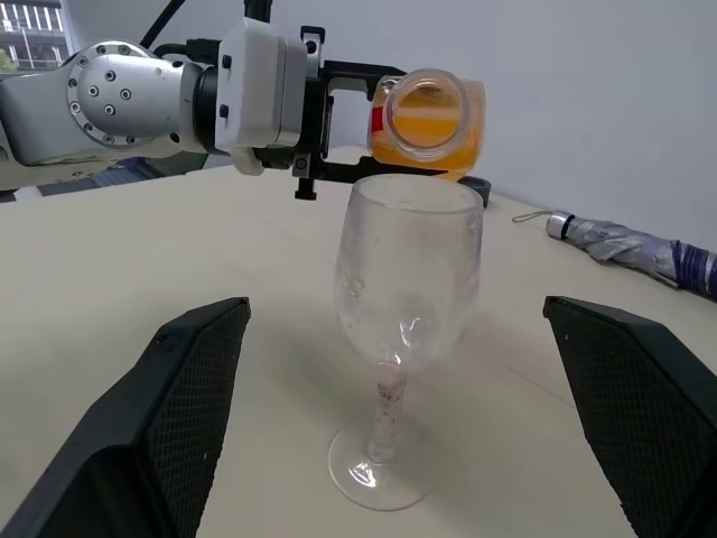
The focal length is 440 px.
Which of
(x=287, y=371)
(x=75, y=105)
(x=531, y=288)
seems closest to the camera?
(x=75, y=105)

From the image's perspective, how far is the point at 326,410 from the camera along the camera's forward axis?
311mm

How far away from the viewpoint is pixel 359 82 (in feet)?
0.771

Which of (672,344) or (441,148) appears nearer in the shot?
(672,344)

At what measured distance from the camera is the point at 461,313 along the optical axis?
201 millimetres

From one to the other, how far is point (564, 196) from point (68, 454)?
0.704 metres

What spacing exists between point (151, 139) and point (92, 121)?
0.030m

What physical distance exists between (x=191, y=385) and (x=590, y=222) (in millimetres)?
592

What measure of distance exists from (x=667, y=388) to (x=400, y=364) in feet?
0.476

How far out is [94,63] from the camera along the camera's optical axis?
0.223m

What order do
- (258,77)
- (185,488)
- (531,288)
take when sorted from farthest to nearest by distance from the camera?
(531,288) > (258,77) > (185,488)

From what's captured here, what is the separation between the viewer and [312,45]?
22.8 centimetres

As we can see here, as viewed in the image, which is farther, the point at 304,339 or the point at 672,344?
the point at 304,339

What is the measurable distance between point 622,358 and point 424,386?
272 millimetres

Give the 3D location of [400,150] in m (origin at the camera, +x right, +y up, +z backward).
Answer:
(0.022, 0.058, -0.214)

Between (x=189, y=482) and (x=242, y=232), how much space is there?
0.499m

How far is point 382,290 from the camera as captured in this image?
0.192 m

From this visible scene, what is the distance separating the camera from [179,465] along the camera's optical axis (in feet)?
0.214

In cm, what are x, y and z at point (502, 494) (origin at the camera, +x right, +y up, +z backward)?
(8.8, -13.4, -26.3)

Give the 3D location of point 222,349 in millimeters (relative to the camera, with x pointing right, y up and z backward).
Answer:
(-25, -15, -85)

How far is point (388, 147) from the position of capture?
0.712 ft

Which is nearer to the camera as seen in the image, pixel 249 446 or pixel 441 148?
pixel 441 148

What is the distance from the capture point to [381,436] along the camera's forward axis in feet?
0.869
